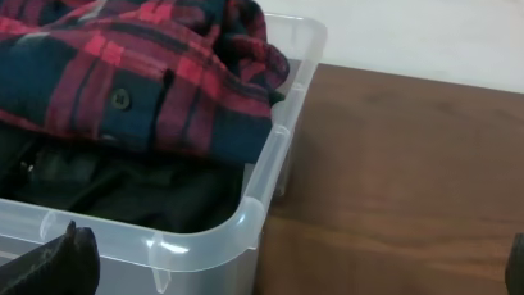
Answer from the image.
is the shirt at pixel (88, 64) left of the jaws
Write 1 for yes and 0 for no.
1

Guess how far the shirt at pixel (88, 64) is from the lens. I need it in inches. A rough figure will do.
8 inches

